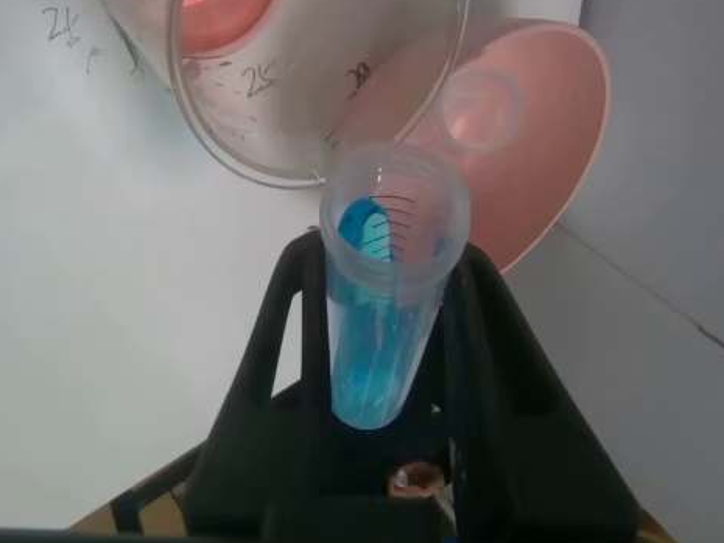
Q: What's the additional depth of the point at (83,240) compared with the point at (421,87)?
a. 0.03 m b. 0.07 m
A: a
Q: Is the point at (212,479) less than 0.1 m out from the lens?
a. No b. Yes
A: b
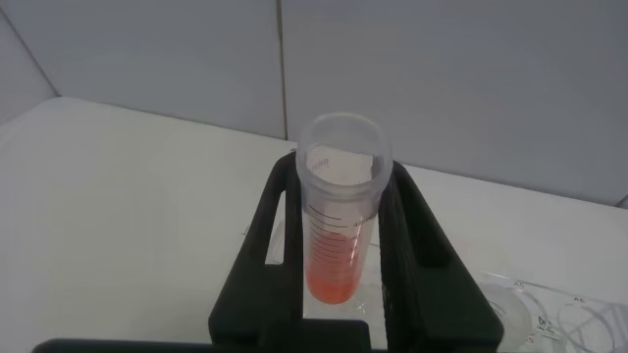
Q: What's the additional depth of the point at (188,121) compared with the point at (563,61)?
a. 0.36 m b. 0.19 m
A: b
Q: Is the point at (474,292) less than 0.03 m out from the lens?
a. No b. Yes
A: a
